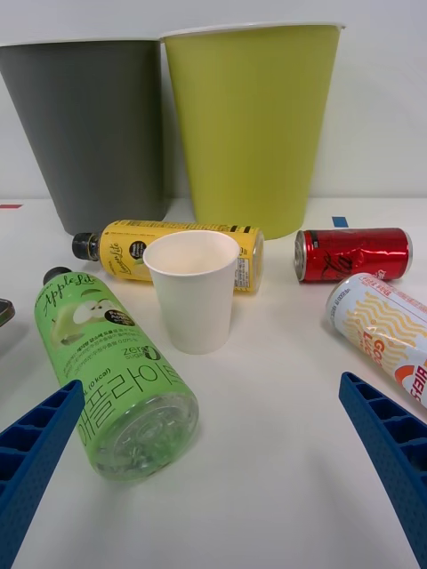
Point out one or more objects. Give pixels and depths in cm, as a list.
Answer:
- white paper cup (193,297): 24.3 cm
- red can (354,253): 33.4 cm
- yellow-labelled bottle (125,253): 35.0 cm
- gray bin (89,132): 40.1 cm
- green apple bottle (116,372): 18.5 cm
- orange-and-white can (382,331): 23.7 cm

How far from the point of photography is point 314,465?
20.2 centimetres

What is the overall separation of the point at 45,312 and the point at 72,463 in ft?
0.342

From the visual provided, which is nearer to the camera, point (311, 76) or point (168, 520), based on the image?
point (168, 520)

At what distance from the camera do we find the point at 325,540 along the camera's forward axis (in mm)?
170

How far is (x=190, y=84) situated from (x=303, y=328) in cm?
27.9

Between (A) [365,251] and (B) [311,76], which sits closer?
(A) [365,251]

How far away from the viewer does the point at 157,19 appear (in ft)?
1.564

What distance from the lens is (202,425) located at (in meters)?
0.229

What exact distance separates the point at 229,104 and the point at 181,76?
0.207 feet

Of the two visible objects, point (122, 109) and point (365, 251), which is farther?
point (122, 109)

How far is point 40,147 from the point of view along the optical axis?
1.387 ft

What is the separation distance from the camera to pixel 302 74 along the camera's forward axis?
0.349 meters

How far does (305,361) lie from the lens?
0.892 ft

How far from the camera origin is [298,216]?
1.544 ft

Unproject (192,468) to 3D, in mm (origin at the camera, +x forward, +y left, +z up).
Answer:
(205, 12, -108)

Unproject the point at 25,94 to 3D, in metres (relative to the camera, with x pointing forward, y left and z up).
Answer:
(0.382, 0.207, 0.211)

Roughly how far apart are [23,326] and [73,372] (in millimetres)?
160
